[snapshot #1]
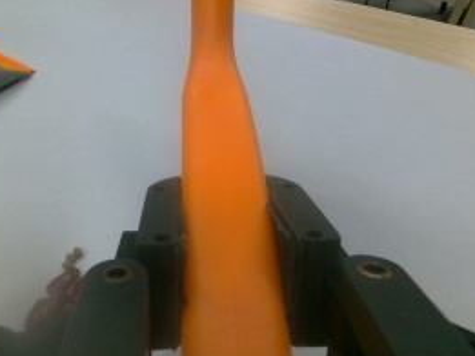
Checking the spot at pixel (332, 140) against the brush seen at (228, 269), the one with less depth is the brush seen at (228, 269).
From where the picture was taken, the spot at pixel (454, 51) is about 0.334 m away.
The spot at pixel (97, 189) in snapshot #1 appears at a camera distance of 0.207 m.
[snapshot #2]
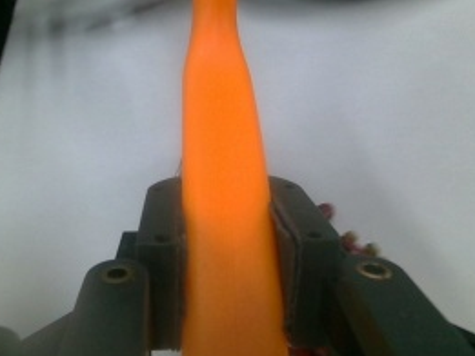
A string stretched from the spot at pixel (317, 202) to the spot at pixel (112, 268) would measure 0.116 m.
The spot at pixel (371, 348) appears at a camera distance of 0.057 m.
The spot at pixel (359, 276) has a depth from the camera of 0.070 m.
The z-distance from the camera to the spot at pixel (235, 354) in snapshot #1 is 0.073 m.
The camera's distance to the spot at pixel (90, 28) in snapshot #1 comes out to 0.326 m.
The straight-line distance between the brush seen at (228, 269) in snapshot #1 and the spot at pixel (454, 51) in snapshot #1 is 0.325 m.
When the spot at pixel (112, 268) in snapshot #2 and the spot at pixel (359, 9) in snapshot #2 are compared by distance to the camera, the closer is the spot at pixel (112, 268) in snapshot #2.
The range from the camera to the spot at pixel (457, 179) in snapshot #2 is 0.167 m.
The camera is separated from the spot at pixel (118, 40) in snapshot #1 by 0.312 m.
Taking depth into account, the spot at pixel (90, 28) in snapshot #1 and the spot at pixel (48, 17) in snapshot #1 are 0.051 m apart.
